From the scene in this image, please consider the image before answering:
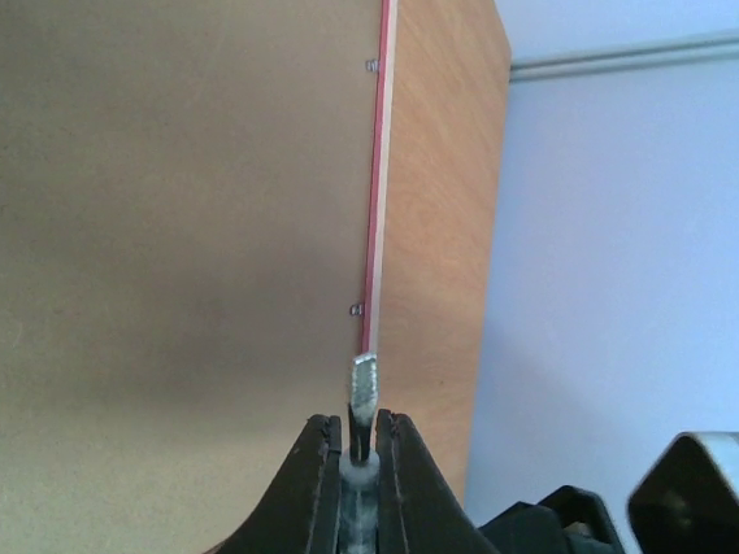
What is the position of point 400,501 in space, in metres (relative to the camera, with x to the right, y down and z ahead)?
(0.004, 0.027, 0.062)

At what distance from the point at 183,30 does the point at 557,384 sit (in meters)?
0.655

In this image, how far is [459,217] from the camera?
0.623m

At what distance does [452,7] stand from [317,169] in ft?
1.147

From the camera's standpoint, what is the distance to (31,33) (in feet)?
0.532

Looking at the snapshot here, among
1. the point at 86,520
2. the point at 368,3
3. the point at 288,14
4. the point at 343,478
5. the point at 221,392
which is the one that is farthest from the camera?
the point at 368,3

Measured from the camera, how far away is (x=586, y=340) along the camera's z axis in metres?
0.711

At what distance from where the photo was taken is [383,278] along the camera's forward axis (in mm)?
442

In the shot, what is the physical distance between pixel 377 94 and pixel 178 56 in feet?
0.643

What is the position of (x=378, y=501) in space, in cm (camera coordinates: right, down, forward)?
(0.1, 3.2, 7.3)

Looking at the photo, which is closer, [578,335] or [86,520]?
[86,520]

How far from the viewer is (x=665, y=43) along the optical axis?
72.9 centimetres

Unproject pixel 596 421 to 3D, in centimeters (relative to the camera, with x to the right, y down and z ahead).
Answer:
(30.3, 19.2, 68.8)

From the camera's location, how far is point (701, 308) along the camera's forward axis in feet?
2.183

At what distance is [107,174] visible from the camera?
0.190 metres

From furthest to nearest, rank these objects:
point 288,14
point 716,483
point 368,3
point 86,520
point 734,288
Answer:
point 734,288, point 368,3, point 288,14, point 86,520, point 716,483

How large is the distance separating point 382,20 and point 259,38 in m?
0.158

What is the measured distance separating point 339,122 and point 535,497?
0.589 meters

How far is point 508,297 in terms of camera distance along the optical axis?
29.95 inches

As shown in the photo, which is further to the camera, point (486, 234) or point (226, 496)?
point (486, 234)

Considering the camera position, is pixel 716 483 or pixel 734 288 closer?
pixel 716 483

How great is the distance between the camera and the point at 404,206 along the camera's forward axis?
0.474m

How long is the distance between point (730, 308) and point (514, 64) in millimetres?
478
